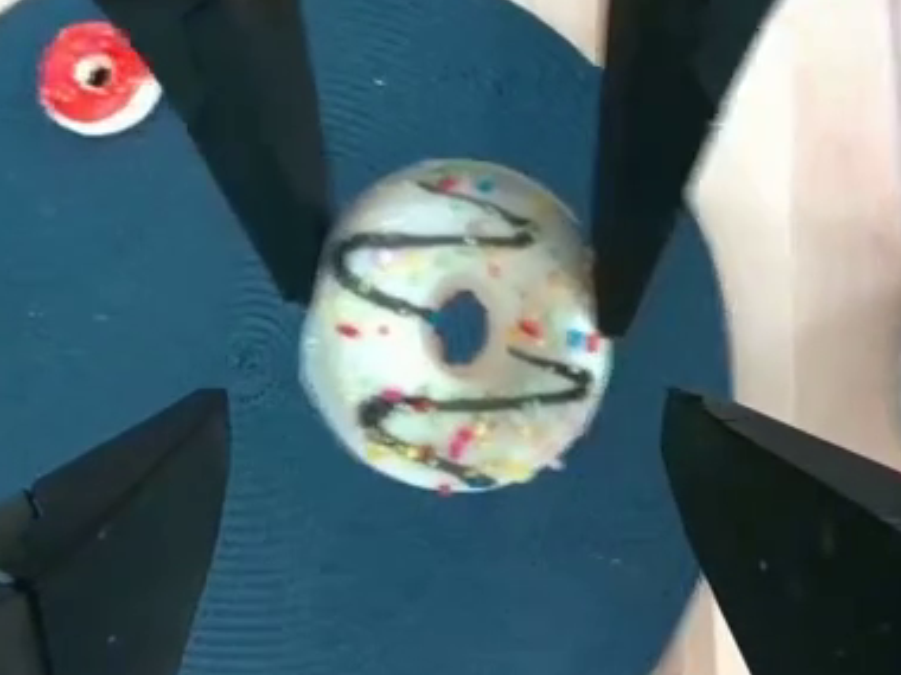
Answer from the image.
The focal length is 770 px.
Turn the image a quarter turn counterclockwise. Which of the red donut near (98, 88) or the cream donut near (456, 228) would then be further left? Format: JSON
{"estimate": "the red donut"}
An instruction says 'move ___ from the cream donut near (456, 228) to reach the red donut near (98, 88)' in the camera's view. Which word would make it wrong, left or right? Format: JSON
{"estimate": "right"}
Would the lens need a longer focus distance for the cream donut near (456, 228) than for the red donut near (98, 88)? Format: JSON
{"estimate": "no"}
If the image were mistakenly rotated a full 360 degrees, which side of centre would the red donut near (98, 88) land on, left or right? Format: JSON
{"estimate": "left"}
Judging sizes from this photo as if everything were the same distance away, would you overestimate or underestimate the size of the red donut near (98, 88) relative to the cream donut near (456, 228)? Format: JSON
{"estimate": "underestimate"}
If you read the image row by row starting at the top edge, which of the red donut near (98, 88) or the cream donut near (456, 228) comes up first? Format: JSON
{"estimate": "the red donut"}
